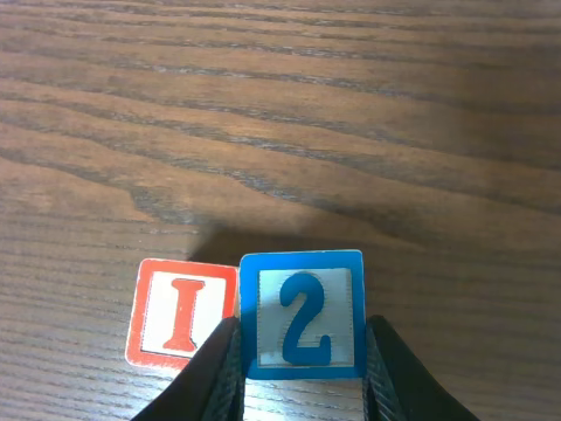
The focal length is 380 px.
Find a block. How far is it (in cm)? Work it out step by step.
Location: (186, 290)
Opposite edges: (175, 369), (188, 262)
Apparent size = sqrt((188 - 175)^2 + (369 - 262)^2) = 108 px
Actual size ≈ 2.9 cm
Distance = focal length * actual size / apparent size = 380 * 2.9 / 108 = 10.2 cm
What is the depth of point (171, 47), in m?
0.158
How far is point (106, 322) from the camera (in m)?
0.139
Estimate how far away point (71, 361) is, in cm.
13.8
